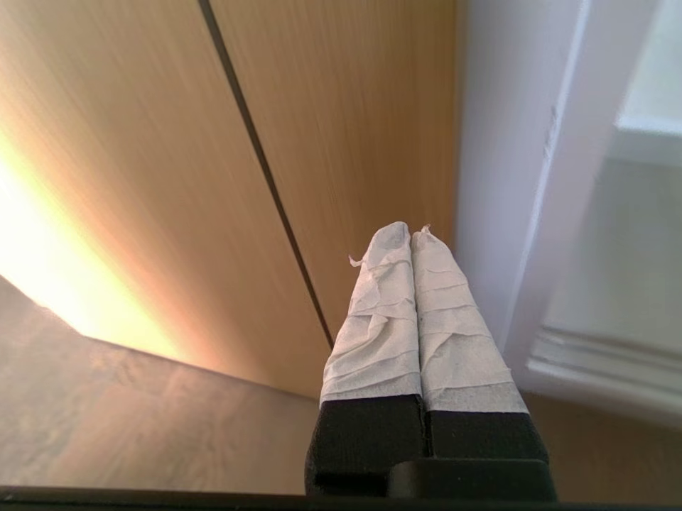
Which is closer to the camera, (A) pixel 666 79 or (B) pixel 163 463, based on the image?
(A) pixel 666 79

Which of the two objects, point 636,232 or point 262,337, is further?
point 636,232

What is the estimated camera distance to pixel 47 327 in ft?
3.666

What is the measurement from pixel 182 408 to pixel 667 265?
98.8cm

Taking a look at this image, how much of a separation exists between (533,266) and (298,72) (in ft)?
1.317

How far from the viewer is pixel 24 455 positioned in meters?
0.929

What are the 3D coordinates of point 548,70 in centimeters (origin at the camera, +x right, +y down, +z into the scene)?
(16.2, -14.4, 35.7)

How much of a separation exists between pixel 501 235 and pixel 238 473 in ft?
2.082

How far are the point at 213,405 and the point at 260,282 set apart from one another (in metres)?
0.473

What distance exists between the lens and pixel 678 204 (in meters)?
0.962

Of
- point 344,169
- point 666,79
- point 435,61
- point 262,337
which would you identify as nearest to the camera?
point 435,61

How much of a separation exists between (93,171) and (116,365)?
0.674 metres

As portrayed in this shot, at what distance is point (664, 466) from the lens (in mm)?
735

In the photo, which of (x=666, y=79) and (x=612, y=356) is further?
(x=612, y=356)

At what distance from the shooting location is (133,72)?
0.353 meters

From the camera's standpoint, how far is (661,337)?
2.601 feet

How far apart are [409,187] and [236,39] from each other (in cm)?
15.4

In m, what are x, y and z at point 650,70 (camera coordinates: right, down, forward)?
(0.360, -0.215, 0.528)

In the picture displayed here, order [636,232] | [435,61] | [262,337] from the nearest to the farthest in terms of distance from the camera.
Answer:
[435,61] → [262,337] → [636,232]

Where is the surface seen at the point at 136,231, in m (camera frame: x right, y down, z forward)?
(-0.238, -0.028, 0.553)

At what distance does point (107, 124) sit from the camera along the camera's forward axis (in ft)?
1.350

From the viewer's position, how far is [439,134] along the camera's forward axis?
30.2cm

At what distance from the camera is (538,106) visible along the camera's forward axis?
0.384 m
